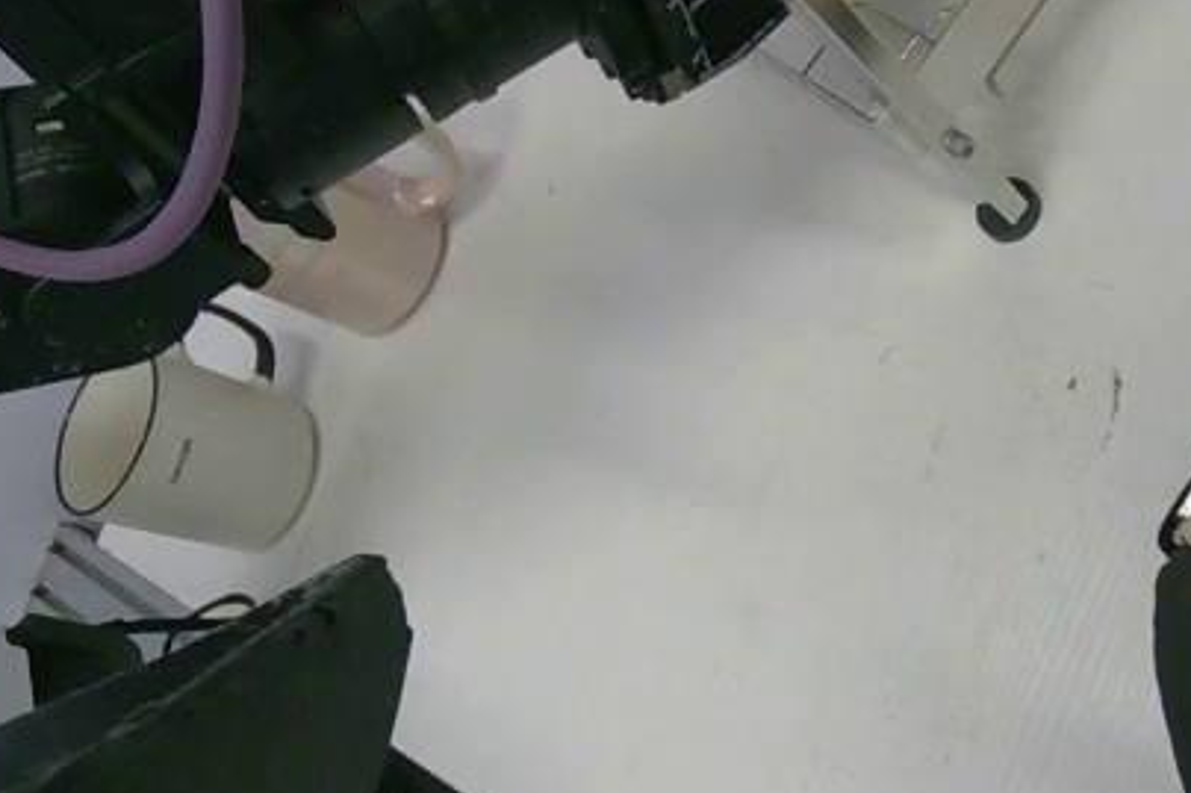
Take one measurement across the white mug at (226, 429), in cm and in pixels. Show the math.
True size ≈ 11.8 cm
Opposite edges: (74, 397), (316, 449)
Apparent size = √((316 - 74)² + (449 - 397)²) = 248 px
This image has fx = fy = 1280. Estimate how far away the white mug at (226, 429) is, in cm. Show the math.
Distance = focal length × true size / apparent size = 1280 × 11.8 / 248 = 60.9 cm
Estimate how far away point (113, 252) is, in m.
0.328
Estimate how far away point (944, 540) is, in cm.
44.4
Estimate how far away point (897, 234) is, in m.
0.496
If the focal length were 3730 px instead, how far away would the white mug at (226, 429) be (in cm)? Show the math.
Distance = focal length × true size / apparent size = 3730 × 11.8 / 248 = 177.5 cm
